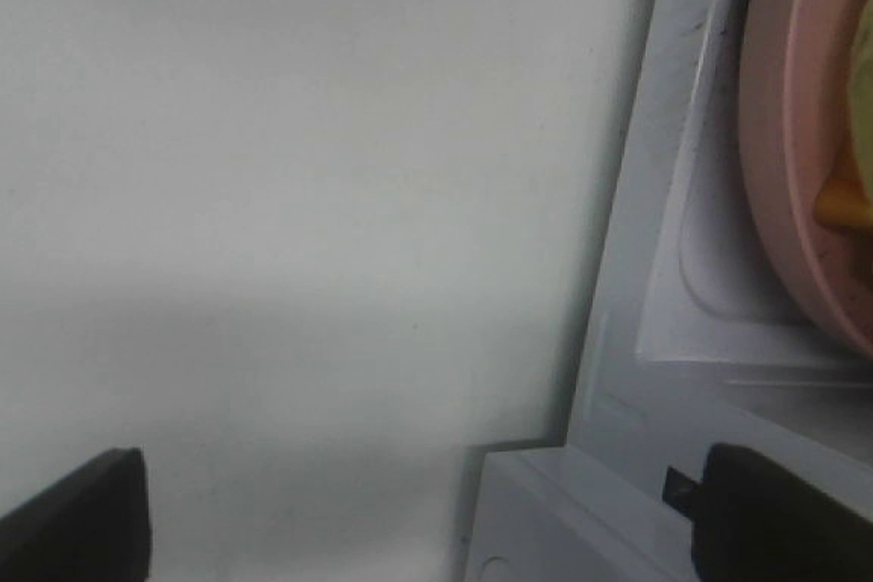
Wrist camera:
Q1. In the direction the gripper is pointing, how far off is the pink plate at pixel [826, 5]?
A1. 6.2 inches

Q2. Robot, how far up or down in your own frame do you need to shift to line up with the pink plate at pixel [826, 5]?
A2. 2.9 inches up

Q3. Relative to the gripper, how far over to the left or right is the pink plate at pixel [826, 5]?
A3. 5.2 inches to the right

